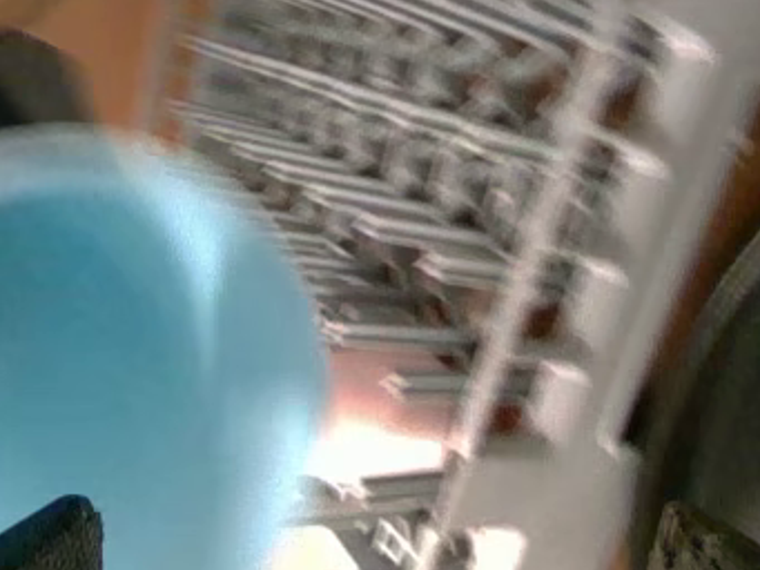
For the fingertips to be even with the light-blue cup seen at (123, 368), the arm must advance 0.040 m.
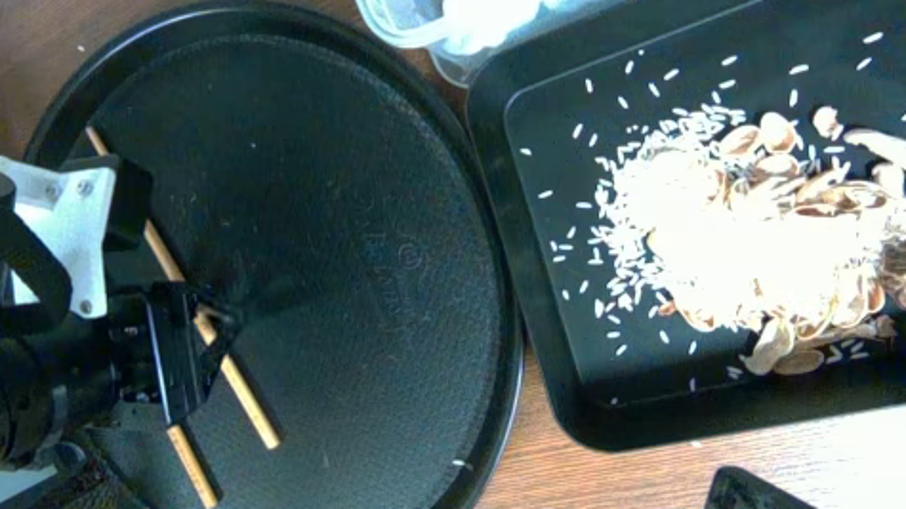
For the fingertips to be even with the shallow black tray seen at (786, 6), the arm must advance 0.226 m.
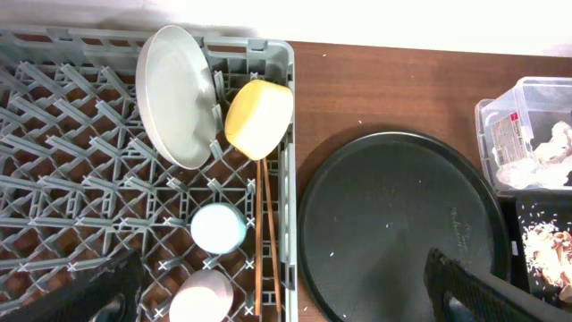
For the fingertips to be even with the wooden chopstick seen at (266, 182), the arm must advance 0.339 m.
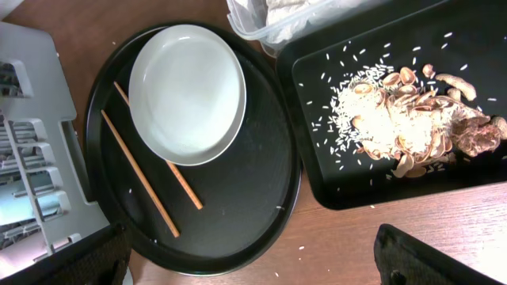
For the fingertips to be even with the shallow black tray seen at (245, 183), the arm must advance 0.225 m.
